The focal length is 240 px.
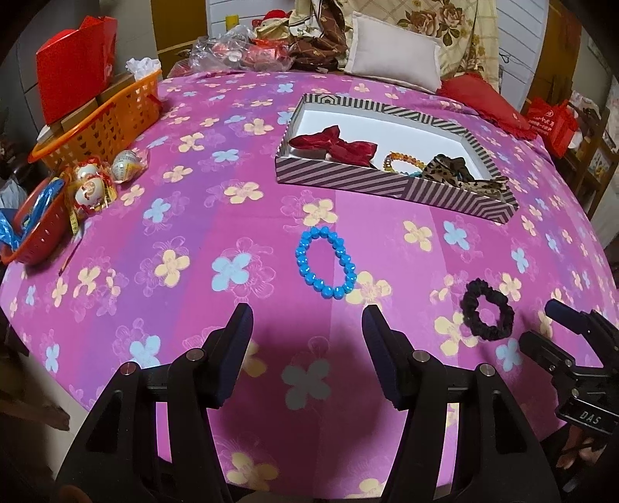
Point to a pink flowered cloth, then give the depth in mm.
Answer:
(193,231), 226 mm

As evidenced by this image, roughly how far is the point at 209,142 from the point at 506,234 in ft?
1.51

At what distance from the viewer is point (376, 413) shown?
0.14m

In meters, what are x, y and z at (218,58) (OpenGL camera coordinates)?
(-0.314, 0.693, -0.594)

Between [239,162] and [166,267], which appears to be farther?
[239,162]

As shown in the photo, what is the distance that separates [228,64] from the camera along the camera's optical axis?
0.64 metres

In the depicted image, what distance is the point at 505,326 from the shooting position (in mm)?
167

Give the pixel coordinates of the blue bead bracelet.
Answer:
(326, 262)

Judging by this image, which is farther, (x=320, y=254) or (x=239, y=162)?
(x=239, y=162)

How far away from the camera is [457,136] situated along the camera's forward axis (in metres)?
0.36

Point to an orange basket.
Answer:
[96, 120]

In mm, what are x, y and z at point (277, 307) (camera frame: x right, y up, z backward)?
(-23, -43, -187)

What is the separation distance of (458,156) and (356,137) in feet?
0.65

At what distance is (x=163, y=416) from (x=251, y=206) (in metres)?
0.22

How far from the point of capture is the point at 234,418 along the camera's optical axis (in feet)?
0.44

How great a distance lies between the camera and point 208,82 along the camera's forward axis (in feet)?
1.73

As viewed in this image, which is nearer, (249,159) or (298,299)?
(298,299)

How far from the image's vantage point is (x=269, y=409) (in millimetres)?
141

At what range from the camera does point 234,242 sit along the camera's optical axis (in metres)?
0.22

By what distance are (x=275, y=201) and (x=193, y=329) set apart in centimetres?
15.4
